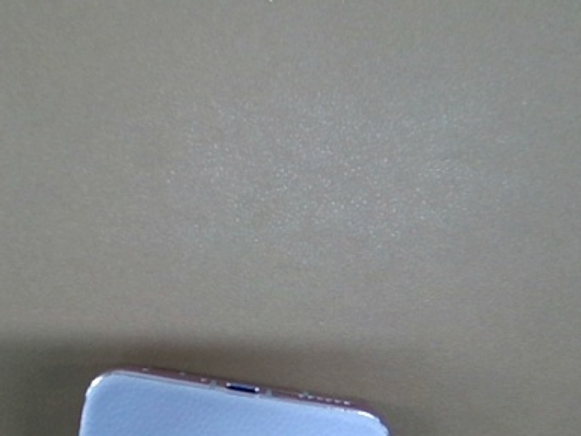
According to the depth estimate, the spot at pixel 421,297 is 6.2 inches from the camera.
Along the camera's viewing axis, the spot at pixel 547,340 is 6.2 inches out.
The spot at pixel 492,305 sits 6.2 inches from the camera.
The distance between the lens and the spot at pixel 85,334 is 5.9 inches.
